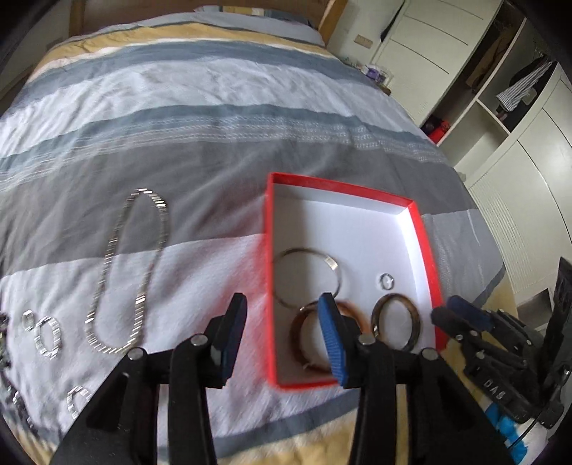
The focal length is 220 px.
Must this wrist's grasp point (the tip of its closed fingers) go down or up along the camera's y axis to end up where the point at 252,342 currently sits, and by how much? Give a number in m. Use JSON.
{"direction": "down", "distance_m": 0.053}

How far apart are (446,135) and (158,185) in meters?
1.588

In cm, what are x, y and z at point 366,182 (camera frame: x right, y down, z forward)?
(12.7, -8.9, 31.1)

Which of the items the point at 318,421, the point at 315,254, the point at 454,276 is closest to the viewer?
the point at 318,421

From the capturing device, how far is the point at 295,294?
205mm

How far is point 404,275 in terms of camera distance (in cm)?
25.2

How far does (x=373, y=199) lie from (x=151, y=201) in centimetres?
26.4

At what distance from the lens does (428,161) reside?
1.462ft

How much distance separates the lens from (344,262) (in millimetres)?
237

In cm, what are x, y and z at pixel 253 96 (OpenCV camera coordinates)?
(-5.7, -28.2, 35.9)

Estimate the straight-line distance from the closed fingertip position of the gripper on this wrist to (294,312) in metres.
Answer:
0.073

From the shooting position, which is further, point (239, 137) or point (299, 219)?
point (239, 137)

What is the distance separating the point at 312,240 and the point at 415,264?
15.0 cm

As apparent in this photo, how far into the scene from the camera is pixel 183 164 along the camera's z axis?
0.237 meters

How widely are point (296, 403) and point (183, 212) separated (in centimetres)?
21.4

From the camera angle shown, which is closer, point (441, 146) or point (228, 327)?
point (228, 327)

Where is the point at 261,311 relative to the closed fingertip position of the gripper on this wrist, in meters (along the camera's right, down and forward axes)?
(-0.020, 0.029, 0.060)

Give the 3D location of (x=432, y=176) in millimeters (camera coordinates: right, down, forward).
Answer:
(351, -152, 413)

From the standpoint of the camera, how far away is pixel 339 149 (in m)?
0.327

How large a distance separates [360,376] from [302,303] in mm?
143

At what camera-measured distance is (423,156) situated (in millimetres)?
454

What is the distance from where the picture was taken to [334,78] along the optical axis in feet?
1.911

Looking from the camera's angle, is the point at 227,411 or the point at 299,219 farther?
the point at 299,219

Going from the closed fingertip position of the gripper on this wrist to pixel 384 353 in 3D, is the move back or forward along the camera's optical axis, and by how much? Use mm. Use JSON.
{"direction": "back", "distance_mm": 65}

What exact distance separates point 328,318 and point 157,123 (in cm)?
34.5

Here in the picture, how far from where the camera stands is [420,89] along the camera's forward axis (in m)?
1.012

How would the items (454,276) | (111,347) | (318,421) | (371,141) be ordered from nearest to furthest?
1. (111,347)
2. (318,421)
3. (454,276)
4. (371,141)
